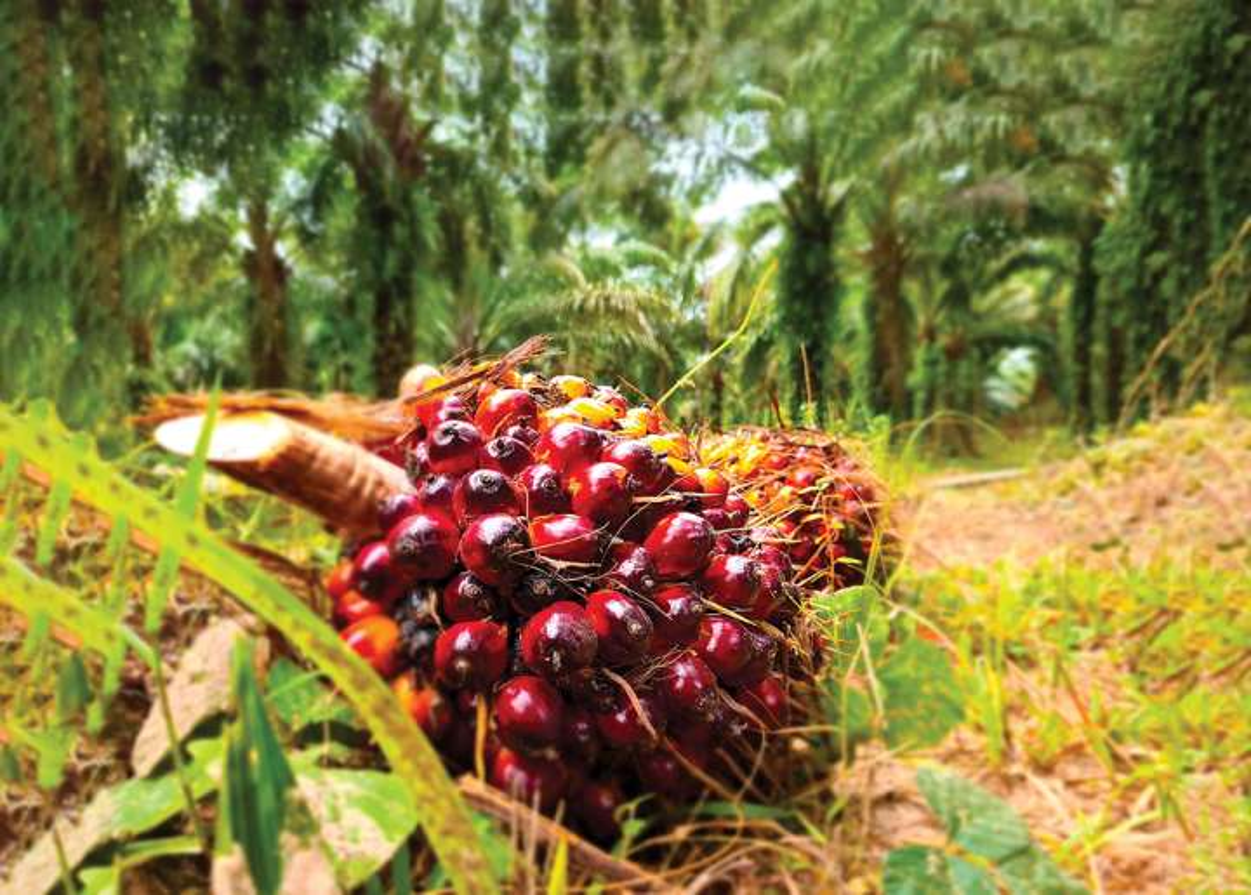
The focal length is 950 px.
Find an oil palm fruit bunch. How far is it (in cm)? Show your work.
Pixel: (577, 593)
Edges: (379, 447), (786, 723)
Size in the image = √((786 - 379)² + (723 - 447)²) = 492 px
True size ≈ 28.0 cm
Depth = focal length × true size / size in the image = 950 × 28.0 / 492 = 54.1 cm
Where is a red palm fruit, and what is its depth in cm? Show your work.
Pixel: (558, 640)
Edges: (529, 666), (586, 616)
Size in the image = √((586 - 529)² + (666 - 616)²) = 76 px
True size ≈ 4.1 cm
Depth = focal length × true size / size in the image = 950 × 4.1 / 76 = 51.2 cm
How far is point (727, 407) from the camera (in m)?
0.687
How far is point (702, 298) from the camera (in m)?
0.693
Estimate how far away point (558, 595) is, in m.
0.521
